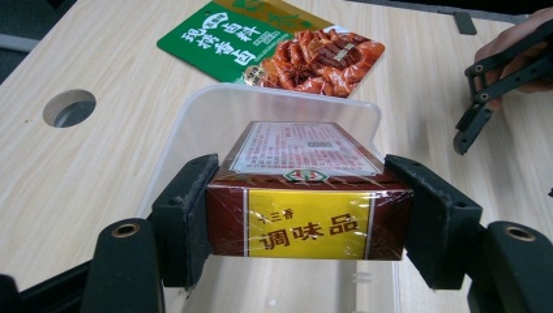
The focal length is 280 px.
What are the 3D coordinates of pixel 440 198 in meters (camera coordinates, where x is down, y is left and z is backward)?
(0.011, -0.041, -0.071)

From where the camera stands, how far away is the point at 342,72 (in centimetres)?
31.1

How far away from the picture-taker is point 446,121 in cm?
29.5

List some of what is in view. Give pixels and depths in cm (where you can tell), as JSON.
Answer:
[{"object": "yellow label", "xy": [307, 221], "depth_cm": 8.0}, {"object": "clear plastic container", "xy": [196, 123]}]

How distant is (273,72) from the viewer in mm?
301

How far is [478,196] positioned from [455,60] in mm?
181

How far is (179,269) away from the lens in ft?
0.23

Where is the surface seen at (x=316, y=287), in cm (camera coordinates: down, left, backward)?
(9.7, -2.9, -20.9)

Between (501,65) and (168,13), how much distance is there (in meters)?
0.36

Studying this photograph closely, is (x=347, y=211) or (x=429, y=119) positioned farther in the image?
(x=429, y=119)

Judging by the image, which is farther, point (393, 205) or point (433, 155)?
point (433, 155)

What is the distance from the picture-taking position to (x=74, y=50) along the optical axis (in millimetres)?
323

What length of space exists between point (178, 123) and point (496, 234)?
0.503 feet

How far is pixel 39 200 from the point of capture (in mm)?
233

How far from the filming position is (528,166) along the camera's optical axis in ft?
0.90

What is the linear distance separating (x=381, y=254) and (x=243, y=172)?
48 mm

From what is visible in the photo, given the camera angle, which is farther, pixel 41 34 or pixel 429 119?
pixel 41 34

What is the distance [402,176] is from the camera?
8.8cm
